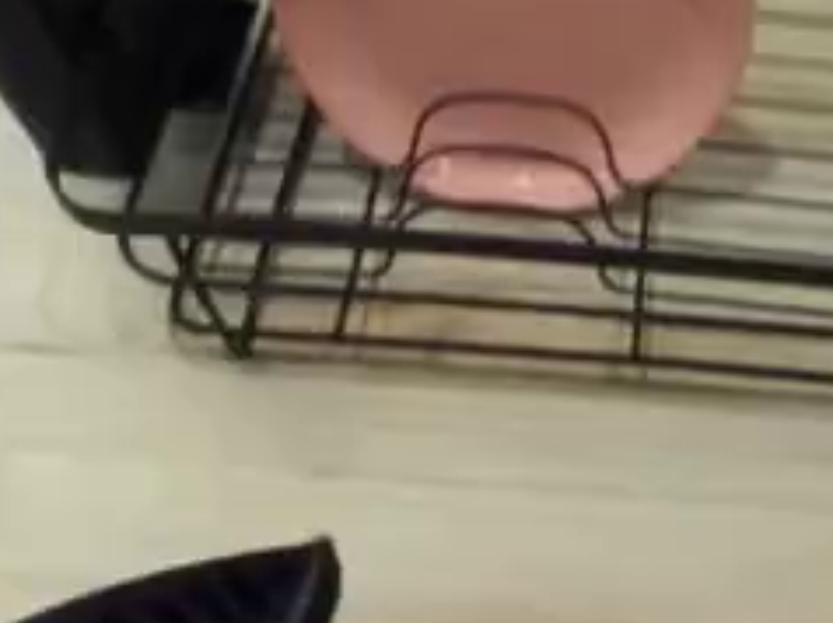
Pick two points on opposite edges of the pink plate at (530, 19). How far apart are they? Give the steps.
Physical span ≈ 17.6 cm
Opposite edges: (278, 19), (750, 19)
Span in the image = 750 - 278 = 472 px
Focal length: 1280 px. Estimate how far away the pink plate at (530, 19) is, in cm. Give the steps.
Depth = focal length × physical span / span in the image = 1280 × 17.6 / 472 = 47.7 cm
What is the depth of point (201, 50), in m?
0.518
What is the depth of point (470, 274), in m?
0.507
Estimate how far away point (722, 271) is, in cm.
40.6
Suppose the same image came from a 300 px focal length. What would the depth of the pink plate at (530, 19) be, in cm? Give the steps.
Depth = focal length × physical span / span in the image = 300 × 17.6 / 472 = 11.2 cm
